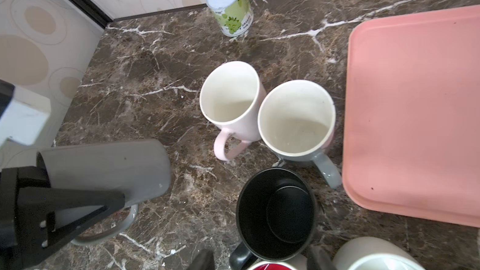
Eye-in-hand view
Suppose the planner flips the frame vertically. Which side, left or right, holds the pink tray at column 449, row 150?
Right.
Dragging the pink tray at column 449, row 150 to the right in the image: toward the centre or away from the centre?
Away from the centre.
